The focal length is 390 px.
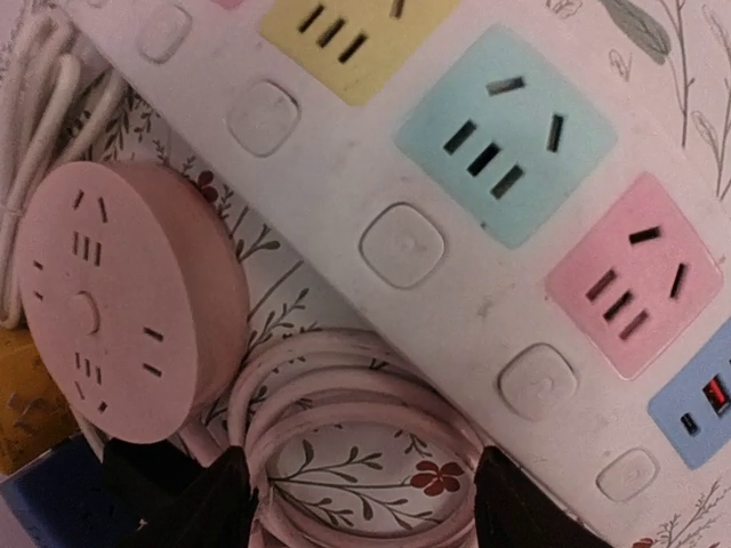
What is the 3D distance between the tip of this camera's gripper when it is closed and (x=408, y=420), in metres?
0.02

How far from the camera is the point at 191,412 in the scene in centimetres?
10.8

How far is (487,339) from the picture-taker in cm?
7.9

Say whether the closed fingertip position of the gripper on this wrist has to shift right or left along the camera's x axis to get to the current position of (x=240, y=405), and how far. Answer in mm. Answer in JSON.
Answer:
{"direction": "left", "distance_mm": 43}

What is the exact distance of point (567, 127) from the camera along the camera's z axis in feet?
0.22

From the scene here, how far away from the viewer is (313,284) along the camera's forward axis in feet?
0.38

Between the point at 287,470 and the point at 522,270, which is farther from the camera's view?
the point at 287,470

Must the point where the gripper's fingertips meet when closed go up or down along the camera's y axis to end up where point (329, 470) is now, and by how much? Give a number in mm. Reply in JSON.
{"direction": "down", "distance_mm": 22}

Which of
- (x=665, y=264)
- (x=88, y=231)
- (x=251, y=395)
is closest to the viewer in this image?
(x=665, y=264)

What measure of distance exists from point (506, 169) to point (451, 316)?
0.106ft

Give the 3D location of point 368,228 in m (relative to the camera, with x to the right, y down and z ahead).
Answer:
(0.001, -0.008, 0.081)

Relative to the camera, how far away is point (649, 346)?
0.07 metres

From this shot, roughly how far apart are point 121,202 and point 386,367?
9.2 centimetres

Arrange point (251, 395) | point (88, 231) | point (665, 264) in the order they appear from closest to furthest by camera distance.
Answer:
point (665, 264) < point (88, 231) < point (251, 395)

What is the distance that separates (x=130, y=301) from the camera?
10.1 cm

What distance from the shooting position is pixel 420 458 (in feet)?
0.40

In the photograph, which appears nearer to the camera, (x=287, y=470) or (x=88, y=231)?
(x=88, y=231)

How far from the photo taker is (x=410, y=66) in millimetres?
72

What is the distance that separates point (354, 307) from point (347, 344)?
34 millimetres

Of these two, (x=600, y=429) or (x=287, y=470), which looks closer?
(x=600, y=429)

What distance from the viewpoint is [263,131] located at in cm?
8.2

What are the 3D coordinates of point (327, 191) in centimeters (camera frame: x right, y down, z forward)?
(-0.7, -1.6, 8.2)

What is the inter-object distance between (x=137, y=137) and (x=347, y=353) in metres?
0.11

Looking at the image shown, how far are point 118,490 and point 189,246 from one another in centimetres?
12.9

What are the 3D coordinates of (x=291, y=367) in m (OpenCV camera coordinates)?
(-0.023, 0.032, 0.122)

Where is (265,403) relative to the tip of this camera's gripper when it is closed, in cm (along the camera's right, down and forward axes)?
(-3.3, -0.7, 3.1)

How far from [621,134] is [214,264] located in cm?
11.0
